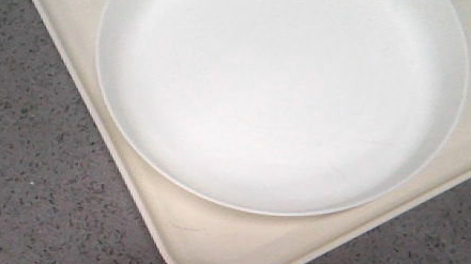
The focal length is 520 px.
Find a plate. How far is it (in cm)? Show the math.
Position in the image: (292, 96)
Edges: (104, 97), (465, 97)
Span in the image = 465 - 104 = 361 px
Actual span ≈ 17.6 cm
Depth = focal length * actual span / span in the image = 520 * 17.6 / 361 = 25.4 cm
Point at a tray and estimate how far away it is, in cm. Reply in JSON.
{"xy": [223, 250], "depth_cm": 24.6}
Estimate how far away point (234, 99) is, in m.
0.274
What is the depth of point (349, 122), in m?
0.269
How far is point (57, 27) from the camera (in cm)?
28.7
